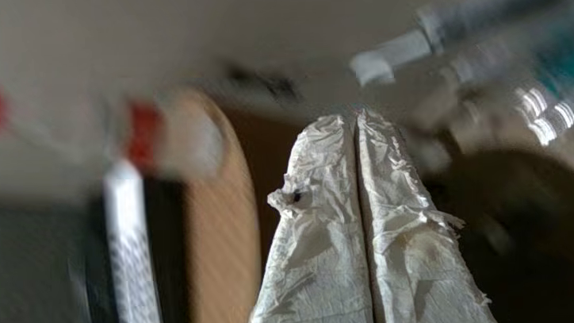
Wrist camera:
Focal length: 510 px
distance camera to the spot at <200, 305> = 499 mm
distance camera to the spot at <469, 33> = 697 mm
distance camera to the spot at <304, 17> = 687 mm
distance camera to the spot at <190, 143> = 494 mm
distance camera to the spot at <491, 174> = 894 mm
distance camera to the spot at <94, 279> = 566 mm
